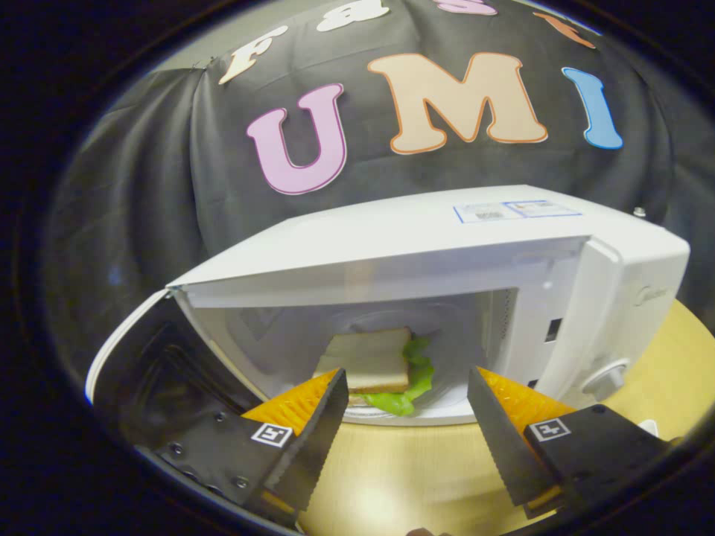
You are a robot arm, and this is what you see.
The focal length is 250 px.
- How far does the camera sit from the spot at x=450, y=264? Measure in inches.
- Maybe 4.4 in.
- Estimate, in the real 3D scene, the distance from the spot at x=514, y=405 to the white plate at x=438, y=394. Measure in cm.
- I get 17.5 cm.
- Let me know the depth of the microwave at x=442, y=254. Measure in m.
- That's 0.110 m.
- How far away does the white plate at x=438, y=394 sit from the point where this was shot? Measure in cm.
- Depth: 22.2 cm.
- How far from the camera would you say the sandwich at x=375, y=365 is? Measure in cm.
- Estimated at 25.2 cm.
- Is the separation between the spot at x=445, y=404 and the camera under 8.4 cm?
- No
